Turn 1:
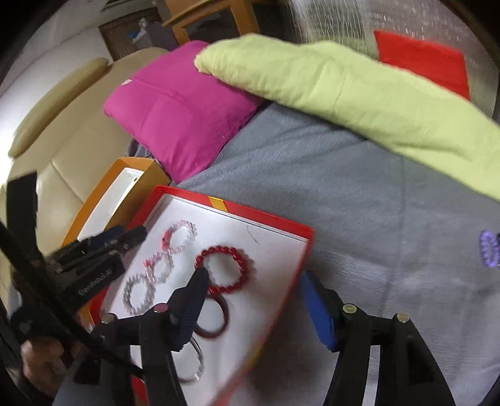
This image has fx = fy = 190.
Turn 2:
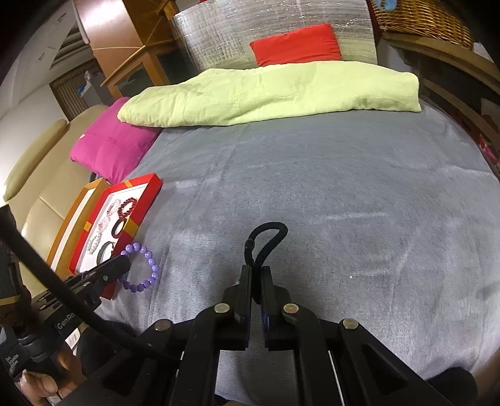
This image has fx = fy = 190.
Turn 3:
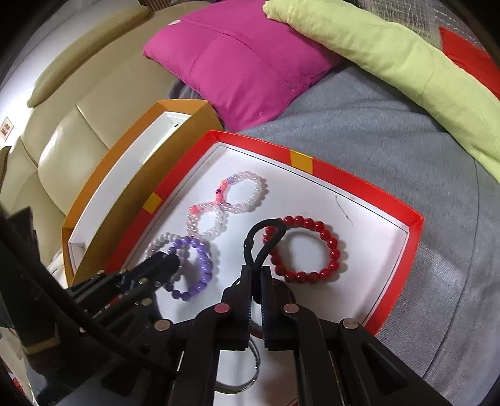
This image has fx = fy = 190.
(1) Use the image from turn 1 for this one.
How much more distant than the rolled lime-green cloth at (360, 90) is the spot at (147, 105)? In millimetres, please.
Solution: 94
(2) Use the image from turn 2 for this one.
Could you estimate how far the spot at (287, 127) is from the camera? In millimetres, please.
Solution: 367
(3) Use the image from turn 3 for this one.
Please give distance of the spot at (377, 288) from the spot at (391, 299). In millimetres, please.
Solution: 25
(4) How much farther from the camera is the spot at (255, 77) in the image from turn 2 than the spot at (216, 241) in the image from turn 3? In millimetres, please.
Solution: 219
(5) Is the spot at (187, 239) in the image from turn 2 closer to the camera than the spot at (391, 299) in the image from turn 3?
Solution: no
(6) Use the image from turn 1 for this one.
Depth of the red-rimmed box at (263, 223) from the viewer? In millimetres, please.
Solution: 215
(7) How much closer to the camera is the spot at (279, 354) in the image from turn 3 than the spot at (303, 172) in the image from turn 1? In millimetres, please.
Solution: 143
